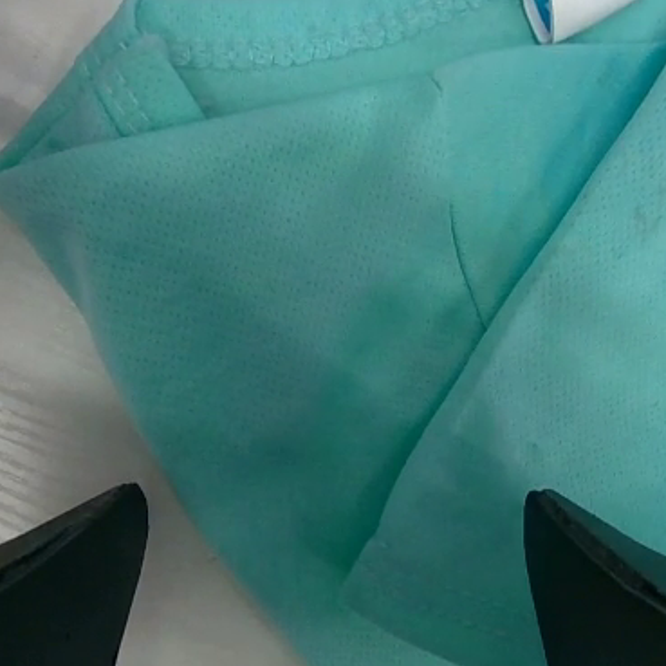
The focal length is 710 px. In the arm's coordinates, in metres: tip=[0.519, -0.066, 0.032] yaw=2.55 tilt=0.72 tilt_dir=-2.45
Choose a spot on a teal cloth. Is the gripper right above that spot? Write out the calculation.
Teal cloth: pixel (407, 266)
Where the gripper would land: (328, 488)
Gap right in the image ~ 0.017 m
Gap up in the image ~ 0.049 m
Image right, in the arm's axes = (cos(yaw), sin(yaw)) = (cos(2.55), sin(2.55)) = (-0.830, 0.558)
Image up, in the arm's axes = (-sin(yaw), cos(yaw)) = (-0.558, -0.830)
Move = gap right * image right + gap up * image up = 0.017 * (-0.830, 0.558) + 0.049 * (-0.558, -0.830) = (-0.041, -0.031) m
New position = tip + move = (0.519, -0.066) + (-0.041, -0.031) = (0.478, -0.097) m
Length of the move = sqrt((-0.041)**2 + (-0.031)**2) = 0.051 m
Lined up (within 0.02 m)? 0.051 >= 0.02, so no
